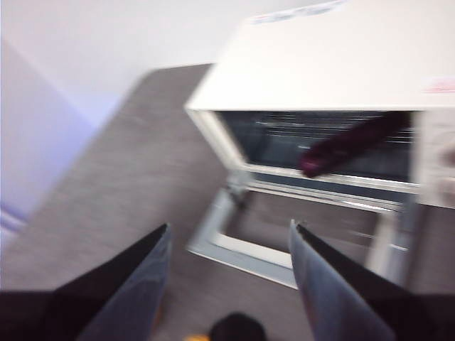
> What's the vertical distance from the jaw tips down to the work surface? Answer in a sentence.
I'd estimate 335 mm.
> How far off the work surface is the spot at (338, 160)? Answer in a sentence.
It's 112 mm up.
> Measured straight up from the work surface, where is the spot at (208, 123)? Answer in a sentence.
It's 168 mm up.
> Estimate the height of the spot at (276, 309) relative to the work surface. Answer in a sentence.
It's 0 mm up.
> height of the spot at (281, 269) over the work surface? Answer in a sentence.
It's 46 mm up.
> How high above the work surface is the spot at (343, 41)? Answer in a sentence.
It's 206 mm up.
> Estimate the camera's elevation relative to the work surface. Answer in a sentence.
The camera is at 445 mm.
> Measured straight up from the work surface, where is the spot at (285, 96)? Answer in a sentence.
It's 202 mm up.
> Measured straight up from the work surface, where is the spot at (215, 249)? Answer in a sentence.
Its height is 44 mm.
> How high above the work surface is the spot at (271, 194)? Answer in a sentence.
It's 0 mm up.
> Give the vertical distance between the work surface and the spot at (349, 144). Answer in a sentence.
Its height is 121 mm.
